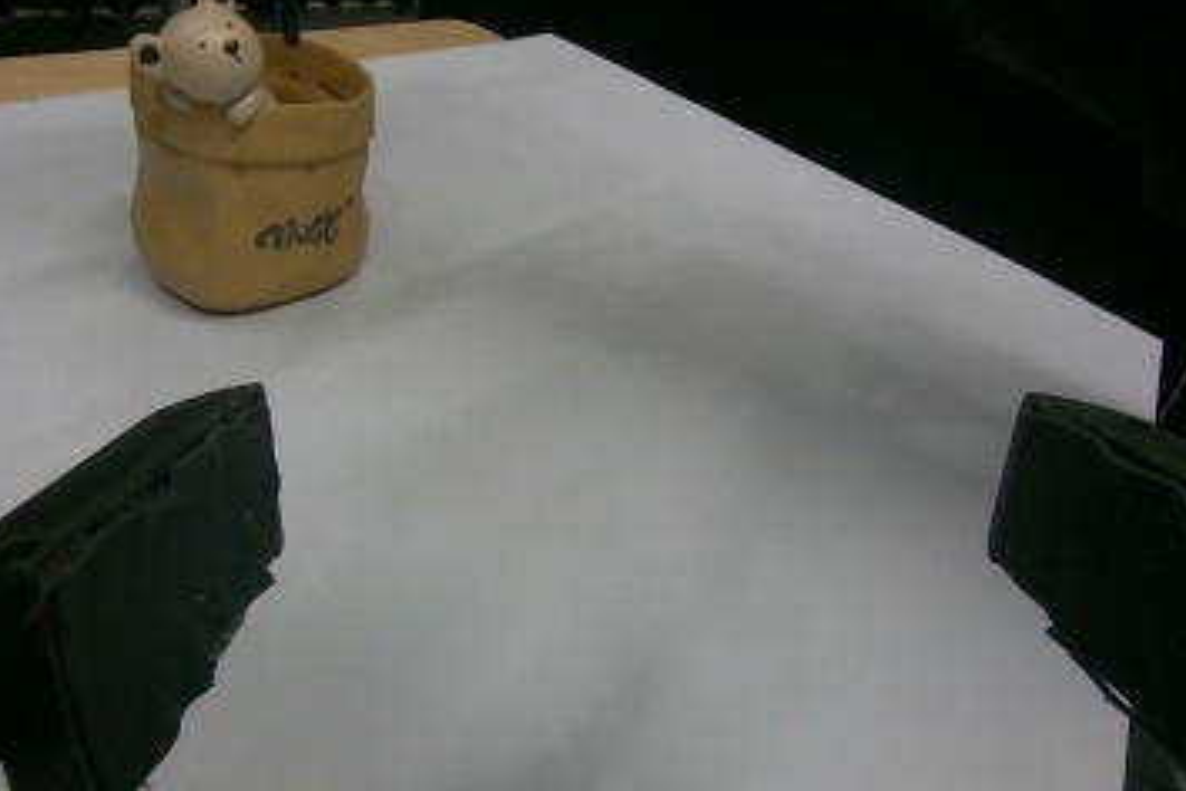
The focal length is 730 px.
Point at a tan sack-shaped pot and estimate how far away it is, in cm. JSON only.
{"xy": [249, 196], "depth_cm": 23.4}
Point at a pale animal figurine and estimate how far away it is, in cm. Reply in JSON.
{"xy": [202, 55], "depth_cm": 19.9}
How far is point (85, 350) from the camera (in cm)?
23.3
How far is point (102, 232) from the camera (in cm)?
27.8
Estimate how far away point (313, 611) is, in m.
0.186
